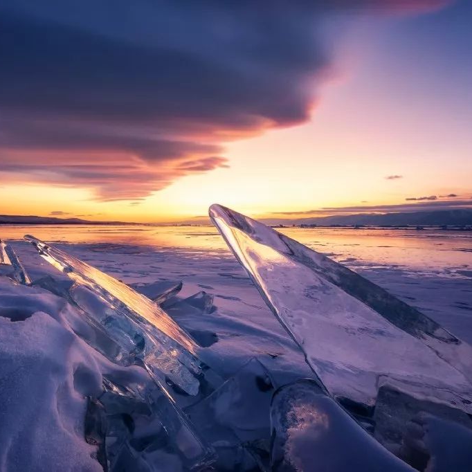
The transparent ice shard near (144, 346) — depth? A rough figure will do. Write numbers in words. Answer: One hundred eleven centimetres
